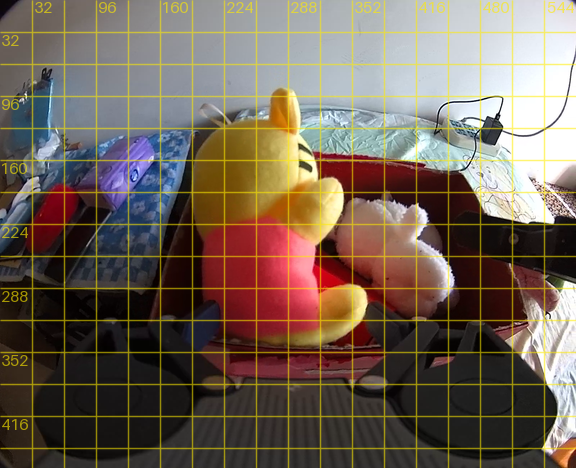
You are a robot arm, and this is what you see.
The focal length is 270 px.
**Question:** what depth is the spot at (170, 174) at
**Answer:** 447 mm.

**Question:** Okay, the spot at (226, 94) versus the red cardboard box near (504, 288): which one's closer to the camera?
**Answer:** The red cardboard box near (504, 288).

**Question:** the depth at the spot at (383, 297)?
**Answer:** 219 mm.

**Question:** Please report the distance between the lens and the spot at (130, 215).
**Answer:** 386 mm.

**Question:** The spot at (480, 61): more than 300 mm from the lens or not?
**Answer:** Yes.

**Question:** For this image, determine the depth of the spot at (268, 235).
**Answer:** 149 mm.

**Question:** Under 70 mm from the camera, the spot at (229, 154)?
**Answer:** No.

